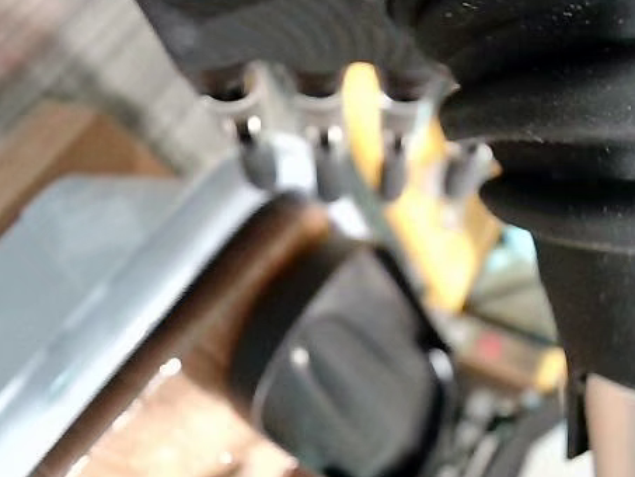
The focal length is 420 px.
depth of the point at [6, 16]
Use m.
0.542
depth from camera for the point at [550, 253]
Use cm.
7.0
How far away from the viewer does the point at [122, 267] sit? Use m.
0.219
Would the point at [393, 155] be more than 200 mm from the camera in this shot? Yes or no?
no
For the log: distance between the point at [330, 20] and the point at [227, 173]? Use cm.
15.8
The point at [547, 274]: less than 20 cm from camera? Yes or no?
yes
